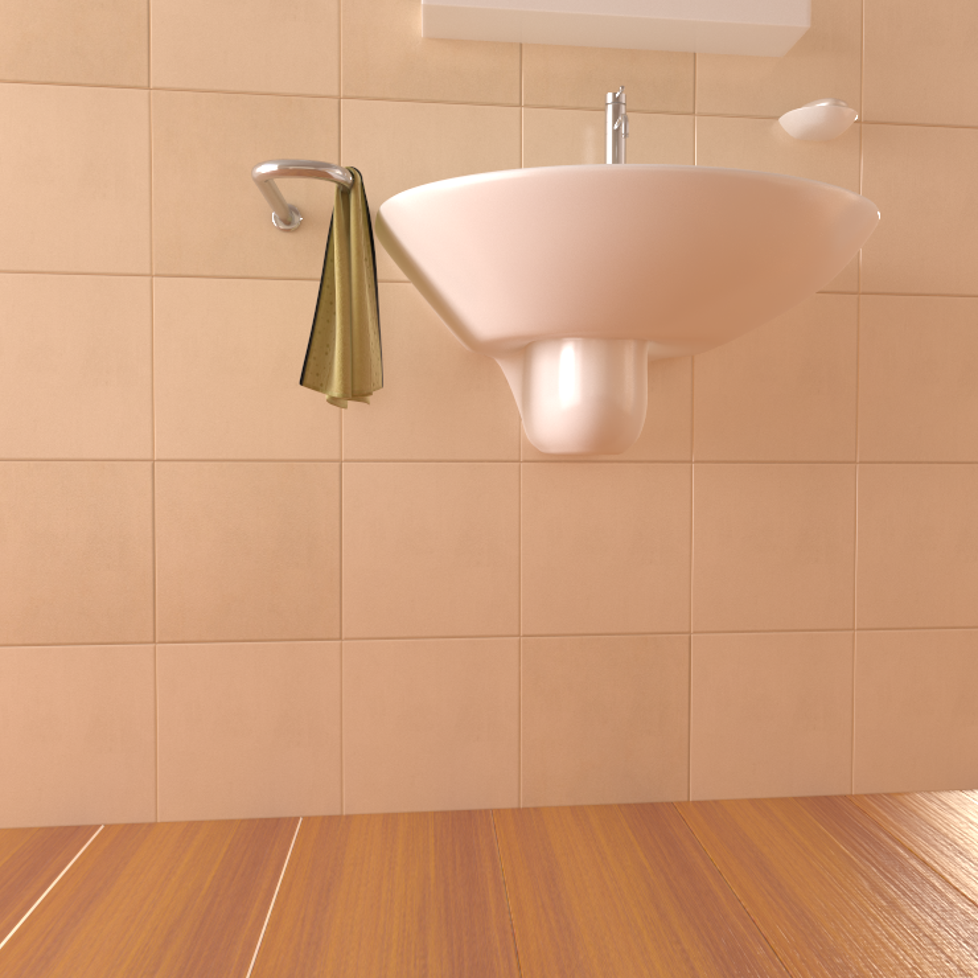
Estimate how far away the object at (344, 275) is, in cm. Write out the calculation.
Opposite edges: (358, 170), (317, 391)
True size: about 30.1 cm
Size in the image = sqrt((358 - 317)^2 + (391 - 170)^2) = 225 px
Focal length: about 1170 px
Depth = focal length * true size / size in the image = 1170 * 30.1 / 225 = 156.5 cm
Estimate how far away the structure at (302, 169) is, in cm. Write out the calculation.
Opposite edges: (252, 180), (352, 180)
True size: about 13.3 cm
Size in the image = 352 - 252 = 100 px
Depth = focal length * true size / size in the image = 1170 * 13.3 / 100 = 155.6 cm
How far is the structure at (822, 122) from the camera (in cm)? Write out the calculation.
Opposite edges: (788, 134), (854, 109)
True size: about 10.8 cm
Size in the image = sqrt((854 - 788)^2 + (134 - 109)^2) = 71 px
Depth = focal length * true size / size in the image = 1170 * 10.8 / 71 = 178.0 cm
